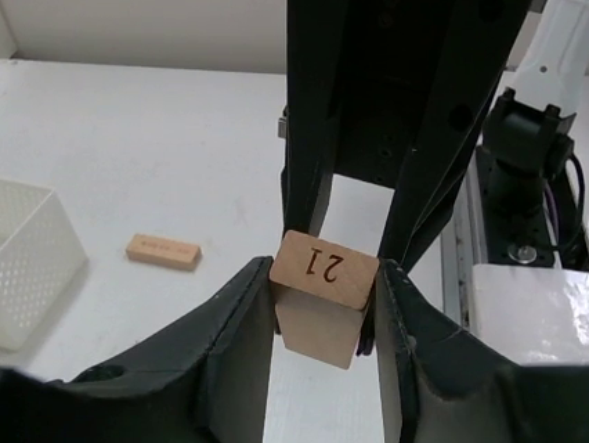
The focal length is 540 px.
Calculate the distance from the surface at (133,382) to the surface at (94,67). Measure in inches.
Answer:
35.3 in
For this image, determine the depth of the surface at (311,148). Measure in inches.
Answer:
7.0 in
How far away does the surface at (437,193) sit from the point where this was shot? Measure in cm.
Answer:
18.9 cm
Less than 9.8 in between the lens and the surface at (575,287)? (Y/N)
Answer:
N
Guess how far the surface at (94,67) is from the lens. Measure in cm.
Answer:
87.7 cm
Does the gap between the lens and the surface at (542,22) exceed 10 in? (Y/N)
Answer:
Y
